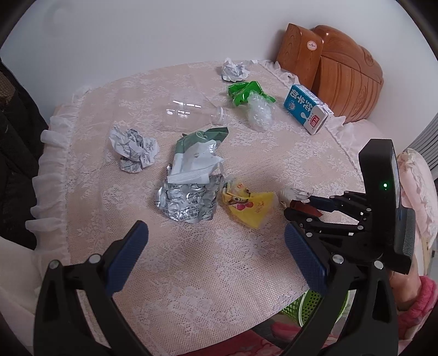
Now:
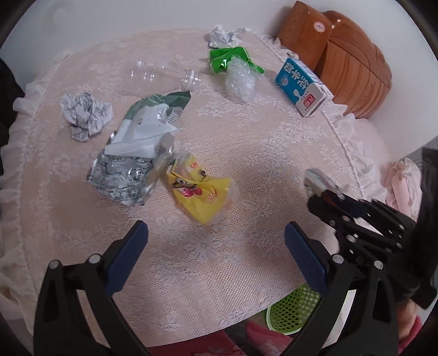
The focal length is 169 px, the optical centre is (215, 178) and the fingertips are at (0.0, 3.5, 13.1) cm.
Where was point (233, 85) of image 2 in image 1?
[256, 117]
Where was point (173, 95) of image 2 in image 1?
[214, 131]
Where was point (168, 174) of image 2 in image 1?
[224, 194]
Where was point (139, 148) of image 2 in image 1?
[197, 176]
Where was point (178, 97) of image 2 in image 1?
[219, 133]
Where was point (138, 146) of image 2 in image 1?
[196, 175]
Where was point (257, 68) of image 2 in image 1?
[269, 99]
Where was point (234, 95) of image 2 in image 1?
[256, 126]
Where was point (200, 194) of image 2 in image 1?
[251, 206]
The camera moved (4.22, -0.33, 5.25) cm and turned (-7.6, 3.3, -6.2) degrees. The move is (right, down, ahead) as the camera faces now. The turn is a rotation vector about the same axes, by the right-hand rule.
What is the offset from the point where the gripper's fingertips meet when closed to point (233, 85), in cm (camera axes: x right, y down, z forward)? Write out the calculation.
Match in image 1: (256, 117)
Lens distortion: large, but it mostly cancels out here
Corrected for the turn = (256, 117) rotated by (7.6, -3.3, 6.2) degrees = (256, 96)
Shift in x = 256 - 233 = 23 px
Pixels from centre = 256 - 215 = 41 px
Depth = (focal length * move right - pixels from centre * move ahead) / shift = (169 * 4.22 - 41 * 5.25) / 23 = (713.18 - 215.25) / 23 = 497.93 / 23 = 21.6 cm
Right of the camera: about 2.7 cm
Down from the camera: about -13.4 cm
Offset = (right, down, depth) - fingertips = (2.7, -13.4, 21.6) - (0.0, 3.5, 13.1) = (2.7, -16.9, 8.5) cm
If I closed now, would that point be between the fingertips? no
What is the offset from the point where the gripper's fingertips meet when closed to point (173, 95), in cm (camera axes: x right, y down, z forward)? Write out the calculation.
Match in image 1: (214, 131)
Lens distortion: too large to triangulate
Estimated depth: about 17.8 cm
Right of the camera: about -4.9 cm
Down from the camera: about -9.8 cm
Offset = (right, down, depth) - fingertips = (-4.9, -9.8, 17.8) - (0.0, 3.5, 13.1) = (-4.9, -13.3, 4.7) cm
If I closed now, would that point be between the fingertips? no
